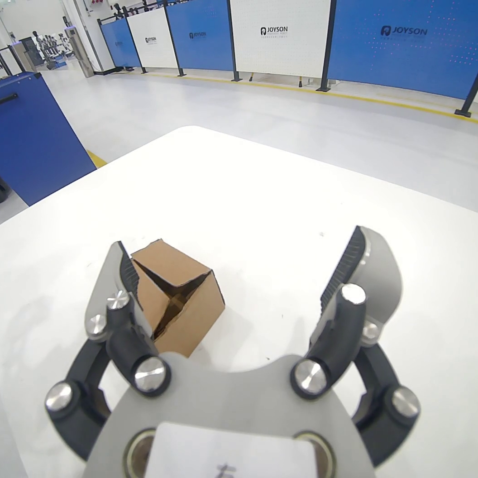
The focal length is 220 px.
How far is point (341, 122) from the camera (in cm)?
213.5
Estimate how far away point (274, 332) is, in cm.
23.9
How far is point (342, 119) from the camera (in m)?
2.186
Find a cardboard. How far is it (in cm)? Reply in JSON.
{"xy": [182, 301], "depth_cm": 18.1}
